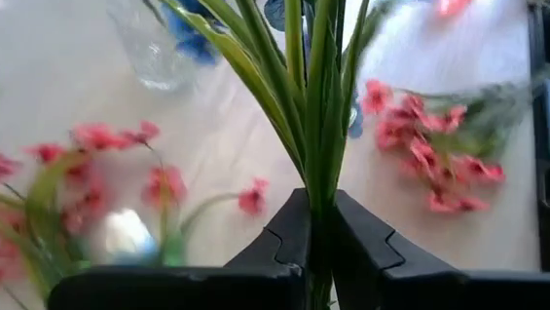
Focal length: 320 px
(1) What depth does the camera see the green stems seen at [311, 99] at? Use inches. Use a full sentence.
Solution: From the lens, the green stems seen at [311, 99] is about 3.7 inches away.
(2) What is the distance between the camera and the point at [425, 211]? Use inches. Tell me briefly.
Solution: The point at [425, 211] is at a depth of 11.6 inches.
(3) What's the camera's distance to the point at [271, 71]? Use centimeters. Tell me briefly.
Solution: The point at [271, 71] sits 9.5 centimeters from the camera.
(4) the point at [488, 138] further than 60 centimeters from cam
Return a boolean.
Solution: False
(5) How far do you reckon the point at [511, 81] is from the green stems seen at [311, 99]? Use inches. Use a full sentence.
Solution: From the point at [511, 81] to the green stems seen at [311, 99] it is 16.3 inches.
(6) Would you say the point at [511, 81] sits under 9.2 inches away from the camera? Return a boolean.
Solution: False
